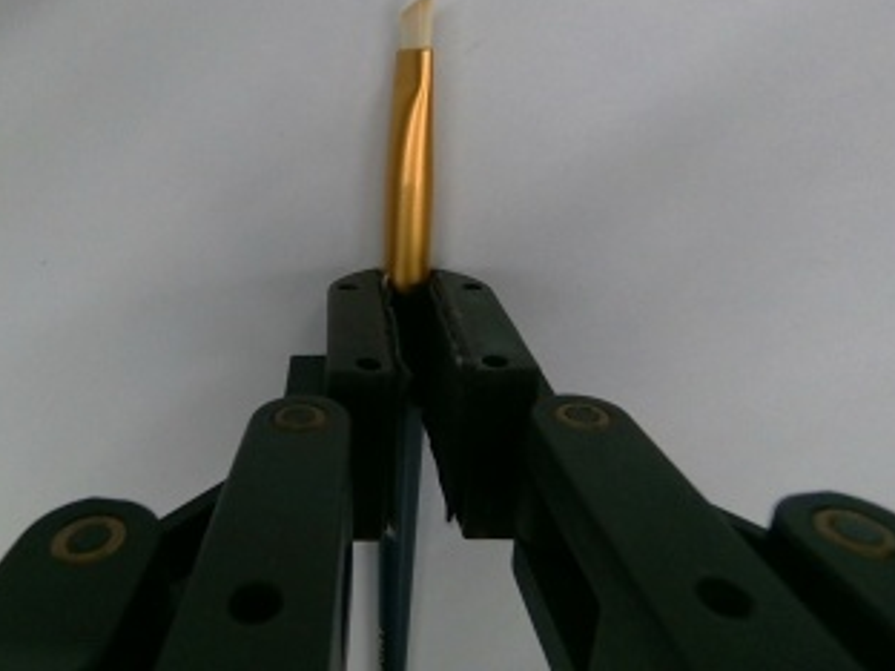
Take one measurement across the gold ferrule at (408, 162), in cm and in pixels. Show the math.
Physical size ~ 3.6 cm
Endpoints: (408, 50), (408, 291)
Apparent size = 291 - 50 = 241 px
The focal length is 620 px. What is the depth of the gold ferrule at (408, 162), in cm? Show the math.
Distance = focal length * physical size / apparent size = 620 * 3.6 / 241 = 9.3 cm
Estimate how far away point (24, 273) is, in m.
0.100
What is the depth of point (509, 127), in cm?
9.6
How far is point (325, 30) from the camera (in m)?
0.090
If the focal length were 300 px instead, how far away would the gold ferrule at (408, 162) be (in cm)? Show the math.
Distance = focal length * physical size / apparent size = 300 * 3.6 / 241 = 4.5 cm
